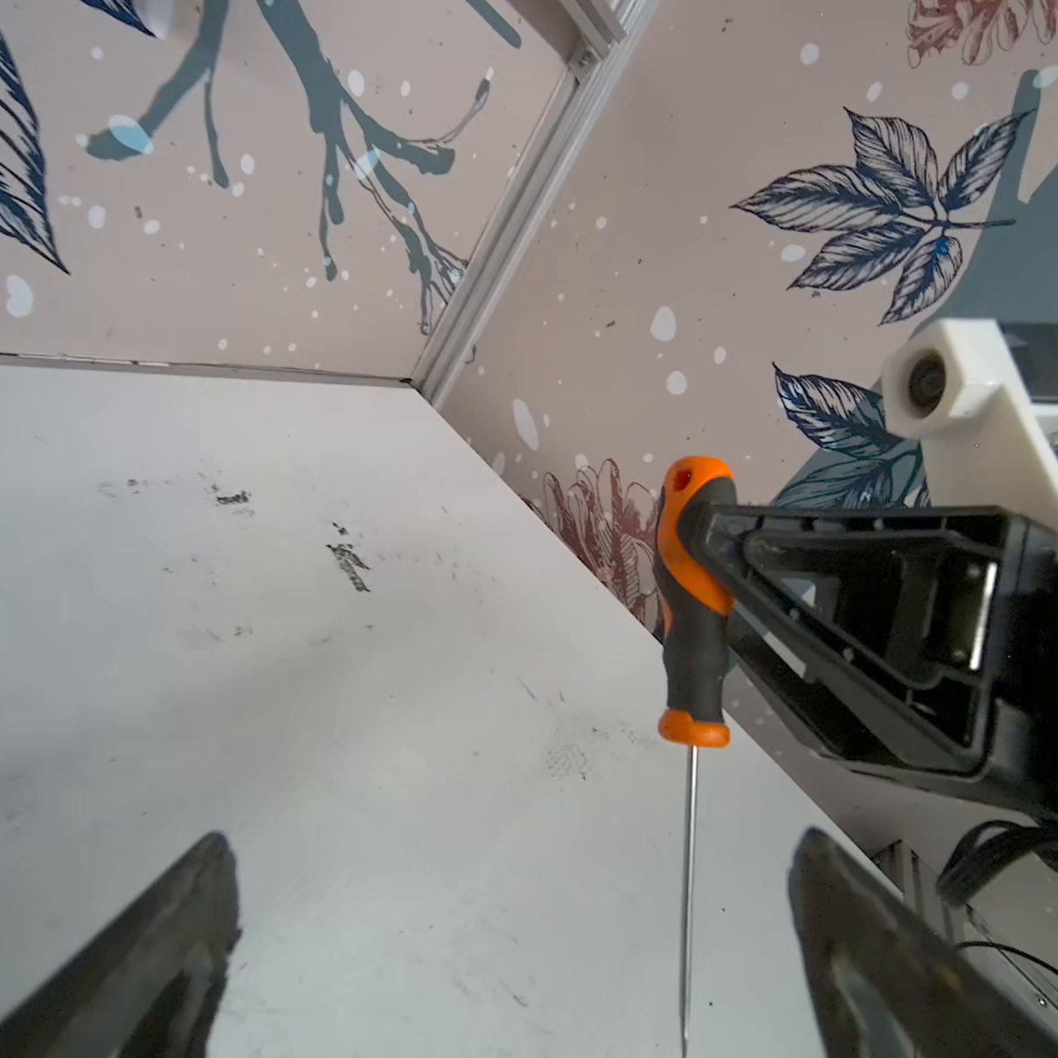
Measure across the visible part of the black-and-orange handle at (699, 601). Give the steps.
True size ~ 1.9 cm
Edge pixels: (664, 601), (733, 602)
Size in pixels = sqrt((733 - 664)**2 + (602 - 601)**2) = 69 px
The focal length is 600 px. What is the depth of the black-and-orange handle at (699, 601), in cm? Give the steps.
Depth = focal length * true size / size in pixels = 600 * 1.9 / 69 = 16.5 cm
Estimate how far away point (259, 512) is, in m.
0.432
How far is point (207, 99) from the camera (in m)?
0.434
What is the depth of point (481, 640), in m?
0.467
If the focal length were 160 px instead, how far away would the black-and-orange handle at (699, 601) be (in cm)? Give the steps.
Depth = focal length * true size / size in pixels = 160 * 1.9 / 69 = 4.4 cm
